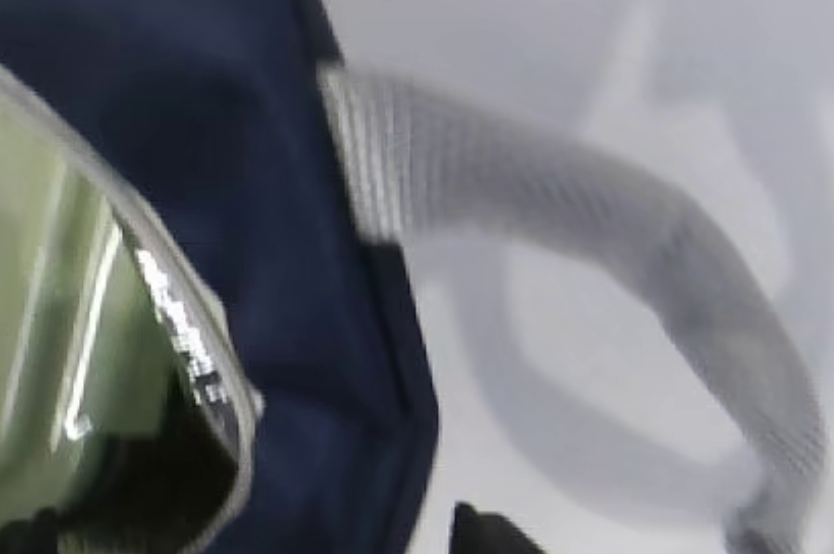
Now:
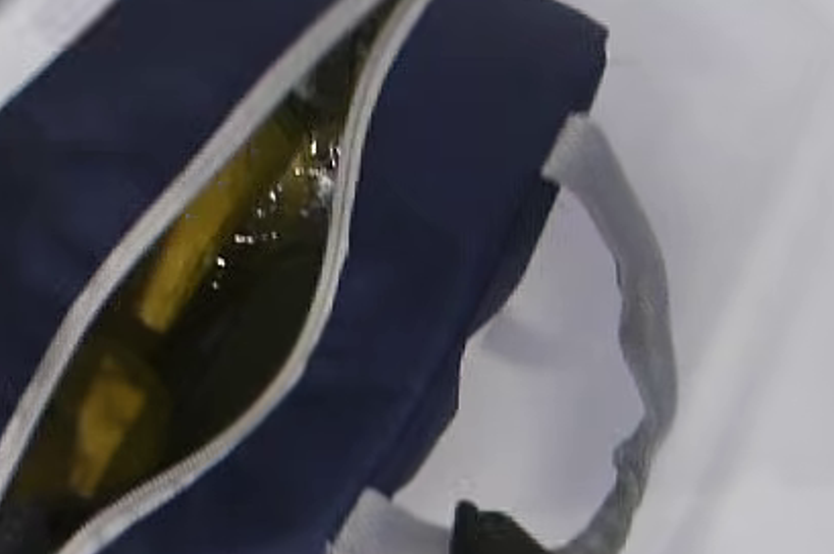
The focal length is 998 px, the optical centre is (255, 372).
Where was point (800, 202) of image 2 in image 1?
out of view
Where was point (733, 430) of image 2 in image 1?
out of view
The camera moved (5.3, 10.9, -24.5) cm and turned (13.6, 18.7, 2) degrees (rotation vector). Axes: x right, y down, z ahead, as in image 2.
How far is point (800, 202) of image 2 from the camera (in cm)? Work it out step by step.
Match in image 1: out of view, so can't triangulate
Estimated depth ≈ 48.4 cm
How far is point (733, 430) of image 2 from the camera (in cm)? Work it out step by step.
Match in image 1: out of view, so can't triangulate
Estimated depth ≈ 46.0 cm
